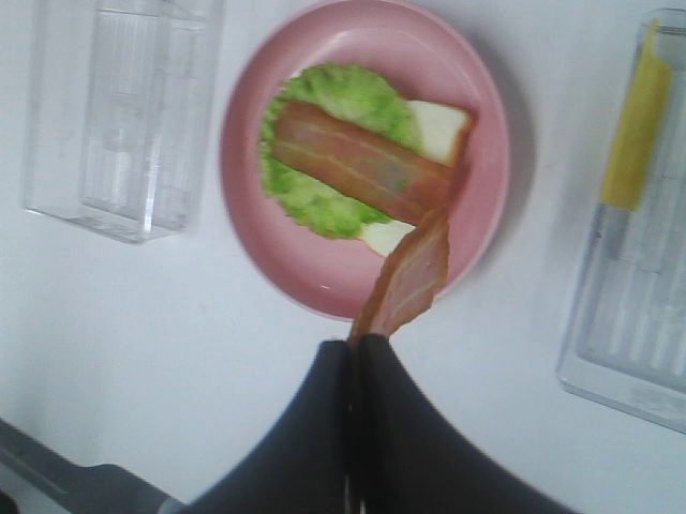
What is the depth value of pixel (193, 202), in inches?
17.3
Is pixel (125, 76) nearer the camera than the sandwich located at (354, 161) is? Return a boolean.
False
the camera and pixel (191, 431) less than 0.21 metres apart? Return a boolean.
False
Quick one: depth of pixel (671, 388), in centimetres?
30.5
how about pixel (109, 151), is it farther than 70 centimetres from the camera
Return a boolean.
False
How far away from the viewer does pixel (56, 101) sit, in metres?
0.491
